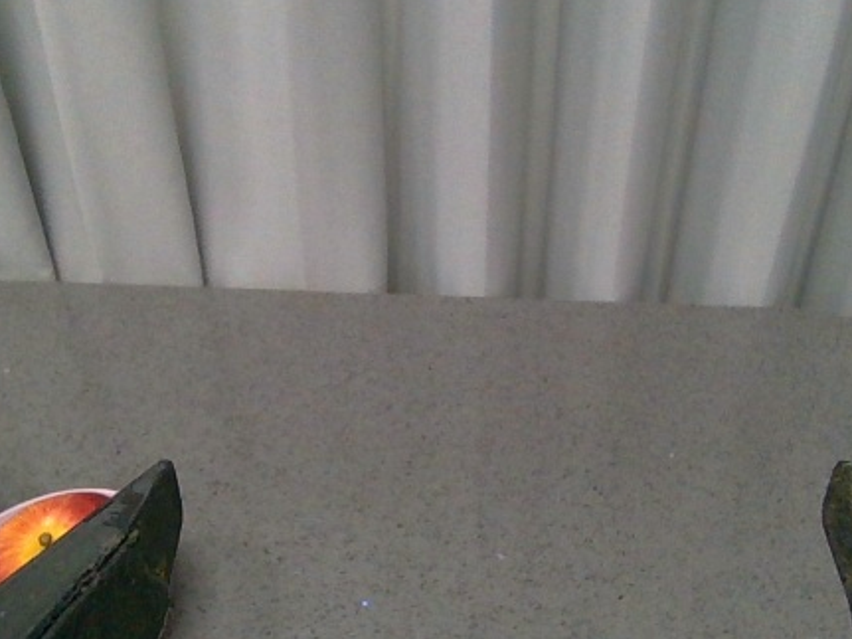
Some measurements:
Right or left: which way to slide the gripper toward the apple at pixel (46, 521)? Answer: Left
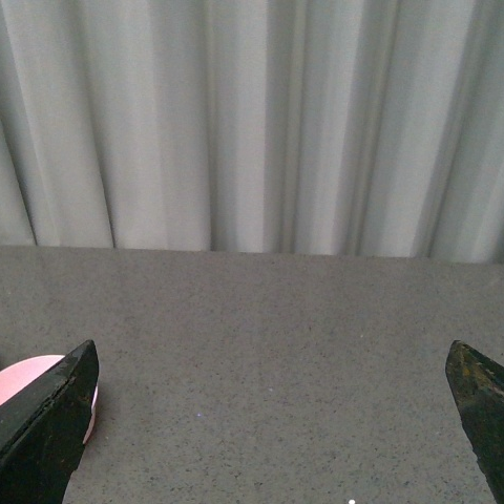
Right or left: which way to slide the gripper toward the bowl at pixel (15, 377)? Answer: Left
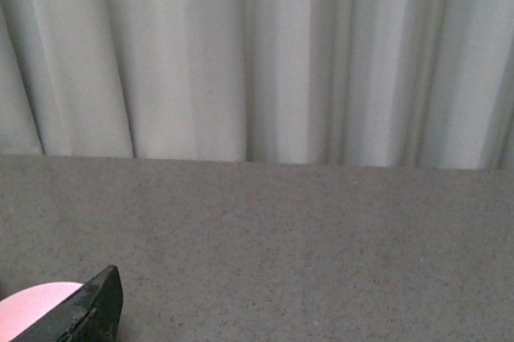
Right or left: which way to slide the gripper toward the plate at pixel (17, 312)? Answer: Left
